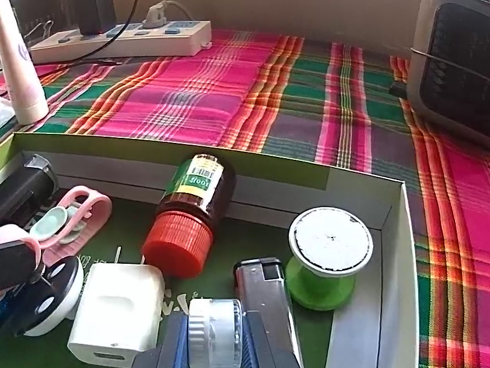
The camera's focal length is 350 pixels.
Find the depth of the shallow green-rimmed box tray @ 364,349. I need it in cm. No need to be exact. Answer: 13cm
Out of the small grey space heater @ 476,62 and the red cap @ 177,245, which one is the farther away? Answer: the small grey space heater
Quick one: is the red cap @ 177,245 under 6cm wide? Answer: yes
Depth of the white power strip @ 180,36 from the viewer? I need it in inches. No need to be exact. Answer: 13in
